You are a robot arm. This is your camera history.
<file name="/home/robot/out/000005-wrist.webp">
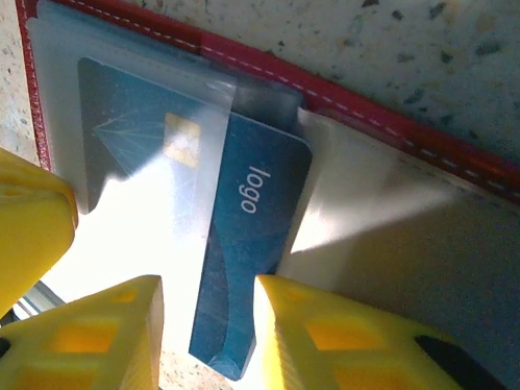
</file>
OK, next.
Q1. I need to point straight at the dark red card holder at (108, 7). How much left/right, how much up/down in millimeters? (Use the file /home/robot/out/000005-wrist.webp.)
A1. left 23, up 59

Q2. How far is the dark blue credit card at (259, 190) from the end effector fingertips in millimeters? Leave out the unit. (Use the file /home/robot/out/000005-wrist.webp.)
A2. 31

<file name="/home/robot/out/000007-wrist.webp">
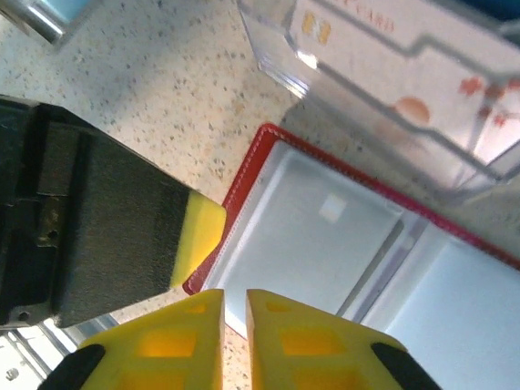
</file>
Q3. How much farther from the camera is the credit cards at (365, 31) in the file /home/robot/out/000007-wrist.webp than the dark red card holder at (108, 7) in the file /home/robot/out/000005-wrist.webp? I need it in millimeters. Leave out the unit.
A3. 27

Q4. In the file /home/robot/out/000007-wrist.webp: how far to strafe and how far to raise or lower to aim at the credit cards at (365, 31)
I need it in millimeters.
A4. right 43, up 63

